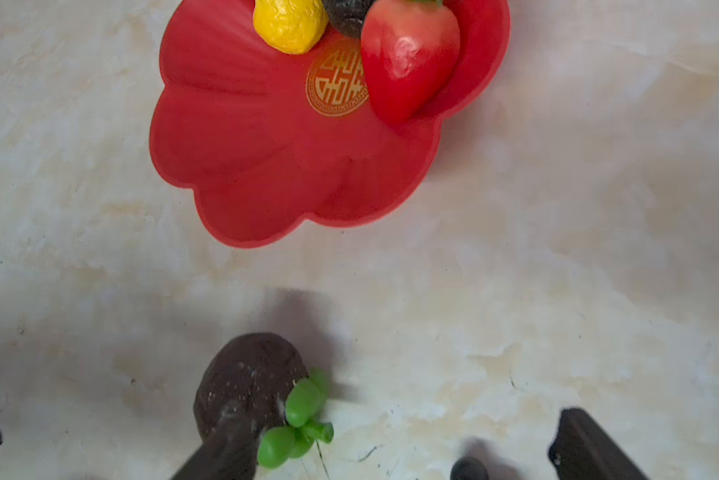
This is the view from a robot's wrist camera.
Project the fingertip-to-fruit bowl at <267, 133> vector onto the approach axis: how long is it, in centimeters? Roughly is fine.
25
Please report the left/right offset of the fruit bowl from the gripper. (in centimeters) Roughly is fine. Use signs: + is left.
10
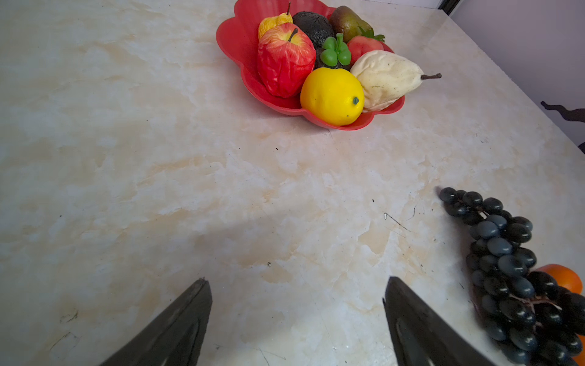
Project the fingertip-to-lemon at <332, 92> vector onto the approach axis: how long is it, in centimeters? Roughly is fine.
16
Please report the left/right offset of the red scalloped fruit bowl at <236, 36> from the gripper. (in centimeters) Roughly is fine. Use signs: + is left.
7
